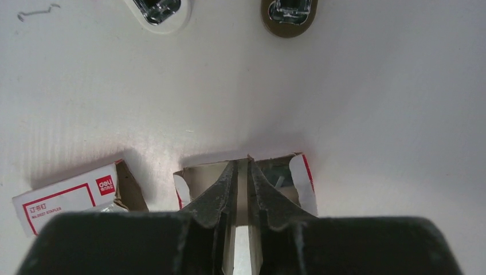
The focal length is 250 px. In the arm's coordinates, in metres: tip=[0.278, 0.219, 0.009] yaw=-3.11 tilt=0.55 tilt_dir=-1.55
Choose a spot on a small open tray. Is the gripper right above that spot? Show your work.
Small open tray: at (302, 180)
Where the gripper would land: (242, 163)
Gap right in the picture ≈ 0.037 m
Gap up in the picture ≈ -0.009 m
Picture right, in the arm's axes = (cos(yaw), sin(yaw)) = (cos(-3.11), sin(-3.11)) = (-1.000, -0.032)
Picture up, in the arm's axes = (-sin(yaw), cos(yaw)) = (0.032, -1.000)
Move = gap right × picture right + gap up × picture up = 0.037 × (-1.000, -0.032) + (-0.009) × (0.032, -1.000) = (-0.037, 0.008) m
New position = tip + move = (0.278, 0.219) + (-0.037, 0.008) = (0.241, 0.227) m
Length of the move = √((-0.037)² + 0.008²) = 0.038 m
Lined up (within 0.02 m)? 0.038 ≥ 0.02, so no
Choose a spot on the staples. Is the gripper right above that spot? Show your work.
Staples: at (279, 182)
Where the gripper would land: (242, 163)
Gap right in the picture ≈ 0.024 m
Gap up in the picture ≈ -0.011 m
Picture right, in the arm's axes = (cos(yaw), sin(yaw)) = (cos(-3.11), sin(-3.11)) = (-1.000, -0.032)
Picture up, in the arm's axes = (-sin(yaw), cos(yaw)) = (0.032, -1.000)
Move = gap right × picture right + gap up × picture up = 0.024 × (-1.000, -0.032) + (-0.011) × (0.032, -1.000) = (-0.024, 0.010) m
New position = tip + move = (0.278, 0.219) + (-0.024, 0.010) = (0.254, 0.229) m
Length of the move = √((-0.024)² + 0.010²) = 0.026 m
Lined up (within 0.02 m)? 0.026 ≥ 0.02, so no
